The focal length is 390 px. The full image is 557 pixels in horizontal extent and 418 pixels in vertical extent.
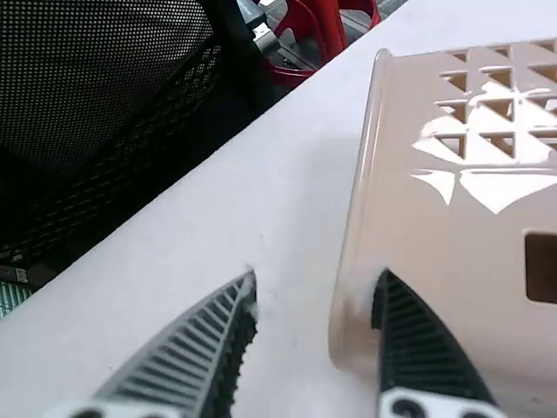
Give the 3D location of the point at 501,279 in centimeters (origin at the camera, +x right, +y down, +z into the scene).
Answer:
(7.7, 2.5, 13.2)

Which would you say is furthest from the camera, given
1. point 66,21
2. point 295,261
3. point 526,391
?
point 66,21

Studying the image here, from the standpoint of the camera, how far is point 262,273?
0.745 ft

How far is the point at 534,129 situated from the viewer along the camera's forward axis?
0.153m

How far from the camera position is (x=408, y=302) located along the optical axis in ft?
0.361

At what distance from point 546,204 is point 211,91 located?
39.3 centimetres

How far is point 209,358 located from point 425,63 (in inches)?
6.30

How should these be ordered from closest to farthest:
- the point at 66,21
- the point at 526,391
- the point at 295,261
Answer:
1. the point at 526,391
2. the point at 295,261
3. the point at 66,21

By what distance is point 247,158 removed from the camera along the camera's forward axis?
258 millimetres

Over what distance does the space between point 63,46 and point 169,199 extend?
19.6 cm

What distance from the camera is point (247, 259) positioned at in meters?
0.233

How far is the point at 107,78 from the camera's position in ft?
1.275

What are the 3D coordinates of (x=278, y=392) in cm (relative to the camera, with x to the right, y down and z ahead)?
(0.4, 9.3, 19.7)

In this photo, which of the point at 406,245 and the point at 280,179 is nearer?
the point at 406,245

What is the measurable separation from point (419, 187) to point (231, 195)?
0.128 metres

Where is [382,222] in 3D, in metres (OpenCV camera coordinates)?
(0.043, 0.007, 0.152)

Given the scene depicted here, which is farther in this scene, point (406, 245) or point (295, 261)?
point (295, 261)

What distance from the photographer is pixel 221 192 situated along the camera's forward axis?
25.5 centimetres

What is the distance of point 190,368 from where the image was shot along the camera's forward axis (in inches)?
3.64

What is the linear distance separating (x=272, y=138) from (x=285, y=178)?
0.031m

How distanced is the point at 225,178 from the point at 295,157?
0.047 metres

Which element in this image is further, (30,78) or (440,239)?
(30,78)

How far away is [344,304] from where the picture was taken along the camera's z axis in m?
0.143
